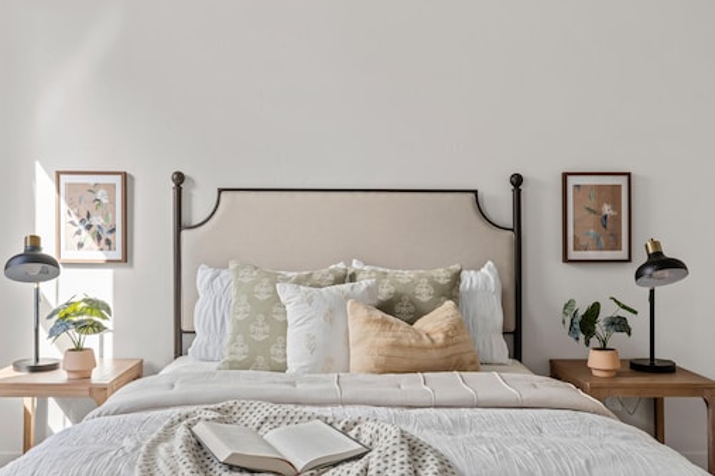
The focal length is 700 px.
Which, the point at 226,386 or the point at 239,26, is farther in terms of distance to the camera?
the point at 239,26

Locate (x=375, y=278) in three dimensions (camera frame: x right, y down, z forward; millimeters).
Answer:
(73, 169, 2872)

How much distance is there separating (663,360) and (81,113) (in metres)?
2.89

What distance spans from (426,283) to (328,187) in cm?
74

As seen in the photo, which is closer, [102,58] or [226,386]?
[226,386]

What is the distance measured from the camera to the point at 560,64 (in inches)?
130

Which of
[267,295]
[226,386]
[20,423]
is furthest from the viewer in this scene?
[20,423]

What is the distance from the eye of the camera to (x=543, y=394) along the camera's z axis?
2126 millimetres

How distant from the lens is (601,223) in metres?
3.29

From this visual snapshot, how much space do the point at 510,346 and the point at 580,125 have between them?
1.10m

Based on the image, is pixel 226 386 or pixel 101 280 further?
pixel 101 280

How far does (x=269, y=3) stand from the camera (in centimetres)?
329

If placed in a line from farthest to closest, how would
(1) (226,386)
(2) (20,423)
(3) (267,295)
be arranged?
(2) (20,423), (3) (267,295), (1) (226,386)

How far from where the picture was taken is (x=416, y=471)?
54.6 inches

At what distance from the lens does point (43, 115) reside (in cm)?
330

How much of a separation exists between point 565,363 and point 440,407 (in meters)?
1.30

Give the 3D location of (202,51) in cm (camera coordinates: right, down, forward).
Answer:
(-73, -88, 329)

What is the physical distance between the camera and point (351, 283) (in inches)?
113

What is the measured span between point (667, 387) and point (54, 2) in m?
3.21

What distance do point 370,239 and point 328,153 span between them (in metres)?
0.45

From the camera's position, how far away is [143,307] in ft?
10.8

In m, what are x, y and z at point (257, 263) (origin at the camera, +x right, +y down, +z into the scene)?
(-0.46, 0.12, 3.22)

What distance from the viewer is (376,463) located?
54.0 inches
